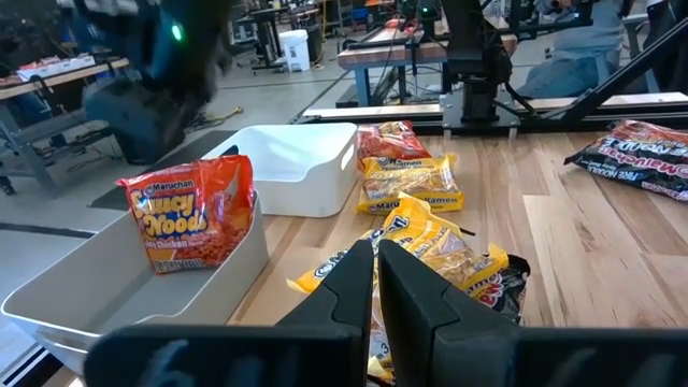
So how far away from us is the red-orange packet seen at [190, 211] in this picture?

35.8 centimetres.

how far is it the red-orange packet seen at [190, 211] to the tub seen at [98, 289]

11.3 centimetres.

quick q: the yellow packet seen at [430, 242] under 45 centimetres from the cam? Return a boolean.

True

Which is nearer to us in this shot, the spot at pixel [108, 147] or the spot at pixel [575, 228]?

The spot at pixel [575, 228].

Find the depth of the spot at pixel [328, 205].

44.2 centimetres.

Tell me the distance from the camera to the spot at pixel [593, 100].

54.2 centimetres.

The spot at pixel [328, 205] to the yellow packet seen at [430, 242], how far?

19.4 centimetres.

How far does the tub seen at [98, 289] lie from the point of view of this shot?

33.6 centimetres.

